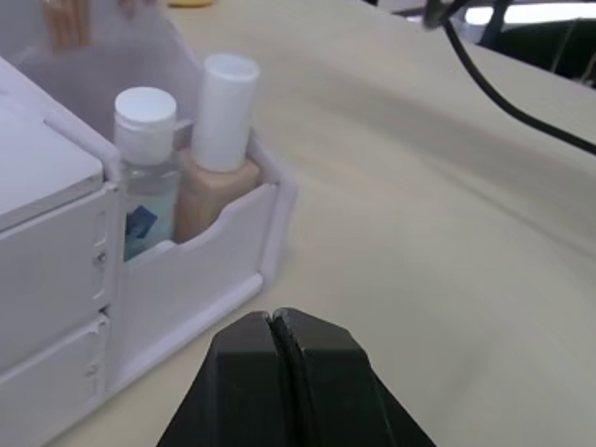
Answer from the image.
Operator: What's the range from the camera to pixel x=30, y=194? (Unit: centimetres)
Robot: 16.6 cm
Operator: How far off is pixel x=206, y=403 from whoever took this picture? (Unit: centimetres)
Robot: 6.9 cm
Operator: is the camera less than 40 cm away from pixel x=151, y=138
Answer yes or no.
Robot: Yes
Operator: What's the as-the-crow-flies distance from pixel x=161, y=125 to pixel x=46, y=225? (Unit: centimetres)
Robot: 7.4 cm
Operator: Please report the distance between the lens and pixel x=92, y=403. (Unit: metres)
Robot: 0.236 m
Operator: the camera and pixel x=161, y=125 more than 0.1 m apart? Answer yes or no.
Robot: Yes
